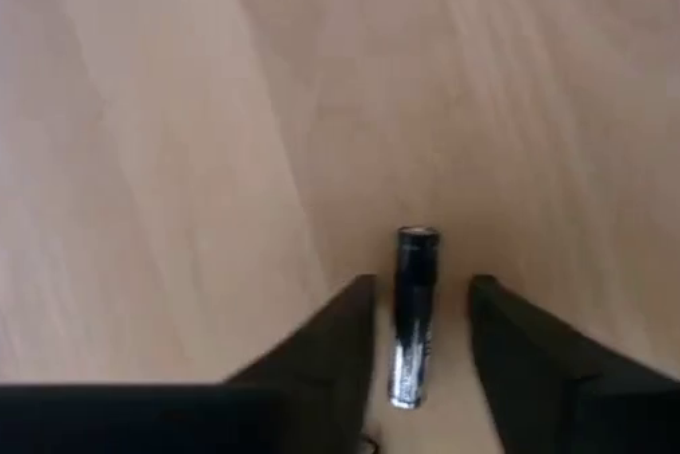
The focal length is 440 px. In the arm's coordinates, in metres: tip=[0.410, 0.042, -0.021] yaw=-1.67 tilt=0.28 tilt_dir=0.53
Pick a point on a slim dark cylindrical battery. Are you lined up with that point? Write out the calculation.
Slim dark cylindrical battery: pixel (412, 316)
Going straight down, the gripper lands at: (431, 292)
Offset right in the picture: about -0.002 m
Offset up in the picture: about 0.001 m
Picture right, in the arm's axes = (cos(yaw), sin(yaw)) = (cos(-1.67), sin(-1.67)) = (-0.099, -0.995)
Picture up, in the arm's axes = (-sin(yaw), cos(yaw)) = (0.995, -0.099)
Move = offset right * picture right + offset up * picture up = -0.002 * (-0.099, -0.995) + 0.001 * (0.995, -0.099) = (0.001, 0.002) m
New position = tip + move = (0.410, 0.042) + (0.001, 0.002) = (0.411, 0.044) m
Length of the move = sqrt(0.001^2 + 0.002^2) = 0.002 m
Lined up (within 0.02 m)? 0.002 < 0.02, so yes
